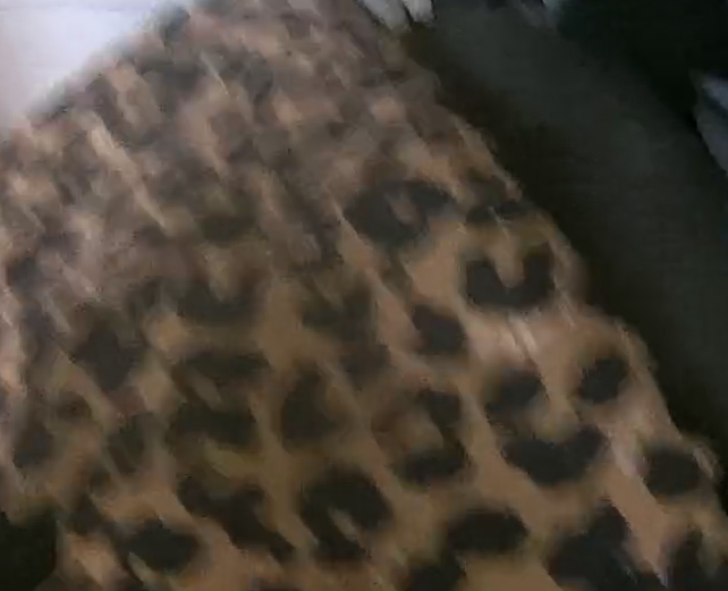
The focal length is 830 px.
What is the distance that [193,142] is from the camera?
257mm

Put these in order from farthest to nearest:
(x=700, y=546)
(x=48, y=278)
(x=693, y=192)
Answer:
(x=48, y=278) > (x=693, y=192) > (x=700, y=546)

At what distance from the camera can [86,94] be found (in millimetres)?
297

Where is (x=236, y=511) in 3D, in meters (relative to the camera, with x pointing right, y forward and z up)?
(-0.029, 0.176, -0.045)

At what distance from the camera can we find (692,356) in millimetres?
163

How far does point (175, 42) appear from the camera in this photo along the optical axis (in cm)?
29.8

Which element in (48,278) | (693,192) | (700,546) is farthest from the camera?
(48,278)

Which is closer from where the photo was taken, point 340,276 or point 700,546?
point 700,546

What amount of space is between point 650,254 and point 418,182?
0.213 ft

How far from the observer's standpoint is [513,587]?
0.480ft

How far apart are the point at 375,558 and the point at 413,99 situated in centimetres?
13.4

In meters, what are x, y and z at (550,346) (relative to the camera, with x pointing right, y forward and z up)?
(0.039, 0.173, -0.011)

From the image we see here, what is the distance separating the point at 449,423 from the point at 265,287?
65 millimetres

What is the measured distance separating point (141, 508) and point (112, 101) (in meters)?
0.160

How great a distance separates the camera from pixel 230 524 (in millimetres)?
174

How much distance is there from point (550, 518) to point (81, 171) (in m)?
0.194

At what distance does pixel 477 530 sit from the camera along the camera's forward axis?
15.5 centimetres

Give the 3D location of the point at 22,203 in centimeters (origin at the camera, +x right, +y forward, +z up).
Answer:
(-11.8, 26.9, 3.4)

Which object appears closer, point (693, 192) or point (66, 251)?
point (693, 192)

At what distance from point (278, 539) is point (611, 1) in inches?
6.91

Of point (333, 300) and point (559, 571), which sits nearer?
point (559, 571)

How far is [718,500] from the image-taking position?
0.146 meters

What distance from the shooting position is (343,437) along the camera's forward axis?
0.583 feet
